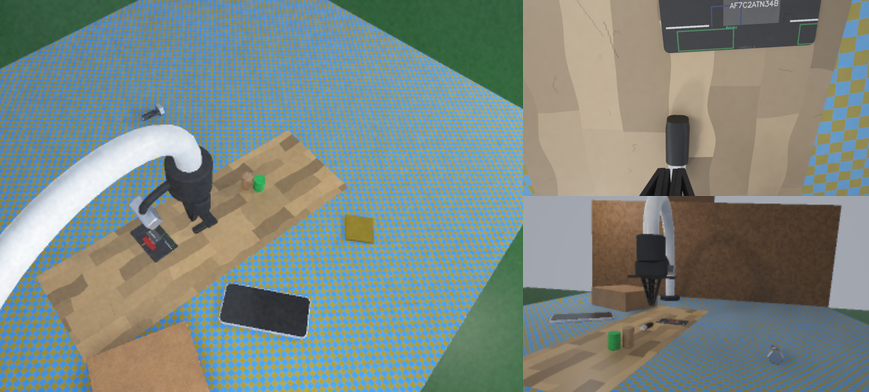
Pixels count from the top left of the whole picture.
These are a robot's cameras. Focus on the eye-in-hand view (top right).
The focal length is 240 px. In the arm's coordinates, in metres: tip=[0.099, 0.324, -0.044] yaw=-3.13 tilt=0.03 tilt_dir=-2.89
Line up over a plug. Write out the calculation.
Plug: pixel (677, 142)
Where the gripper would land: (677, 113)
Gap right in the picture ≈ 0.001 m
Gap up in the picture ≈ -0.014 m
Picture right, in the arm's axes = (cos(yaw), sin(yaw)) = (cos(-3.13), sin(-3.13)) = (-1.000, -0.012)
Picture up, in the arm's axes = (-sin(yaw), cos(yaw)) = (0.012, -1.000)
Move = gap right * picture right + gap up * picture up = 0.001 * (-1.000, -0.012) + (-0.014) * (0.012, -1.000) = (-0.001, 0.014) m
Goal = tip + move = (0.099, 0.324) + (-0.001, 0.014) = (0.098, 0.338) m
Length of the move = sqrt((-0.001)^2 + 0.014^2) = 0.014 m
Lined up before the move (within 0.02 m)? 0.014 < 0.02, so yes
